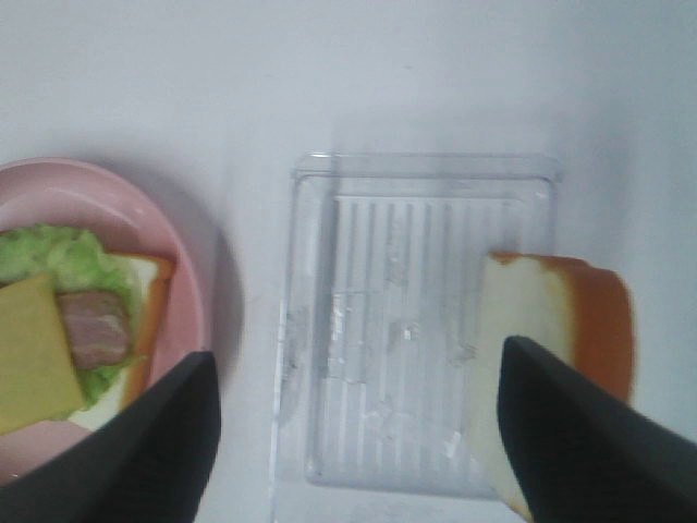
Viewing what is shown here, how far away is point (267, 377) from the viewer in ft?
1.073

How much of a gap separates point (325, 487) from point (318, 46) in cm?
26.1

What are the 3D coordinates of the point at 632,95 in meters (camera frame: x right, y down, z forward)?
(0.156, -0.081, 0.303)

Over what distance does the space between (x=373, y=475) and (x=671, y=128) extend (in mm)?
255

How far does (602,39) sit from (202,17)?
0.236 meters

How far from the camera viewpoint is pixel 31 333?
313 mm

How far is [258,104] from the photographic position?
1.095 ft

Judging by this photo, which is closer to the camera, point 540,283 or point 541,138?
point 540,283

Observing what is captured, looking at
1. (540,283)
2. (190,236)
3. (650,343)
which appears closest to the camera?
(540,283)

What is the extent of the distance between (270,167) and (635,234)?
210 millimetres

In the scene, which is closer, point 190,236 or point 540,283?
point 540,283

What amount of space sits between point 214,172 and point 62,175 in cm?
8.7

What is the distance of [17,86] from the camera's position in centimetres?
35.7

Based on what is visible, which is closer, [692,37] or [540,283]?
[540,283]

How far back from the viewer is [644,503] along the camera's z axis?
0.066 meters

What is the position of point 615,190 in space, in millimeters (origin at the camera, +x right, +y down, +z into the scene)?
(147, -29, 302)

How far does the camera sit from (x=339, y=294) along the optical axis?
32.2cm

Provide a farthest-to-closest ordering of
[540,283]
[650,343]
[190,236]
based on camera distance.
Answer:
[190,236], [650,343], [540,283]

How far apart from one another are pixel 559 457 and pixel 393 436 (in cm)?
23.6

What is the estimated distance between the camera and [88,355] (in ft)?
1.013

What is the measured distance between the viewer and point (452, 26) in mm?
319

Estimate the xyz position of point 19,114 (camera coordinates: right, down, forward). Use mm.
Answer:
(-214, -82, 356)

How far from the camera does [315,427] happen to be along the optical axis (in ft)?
1.055
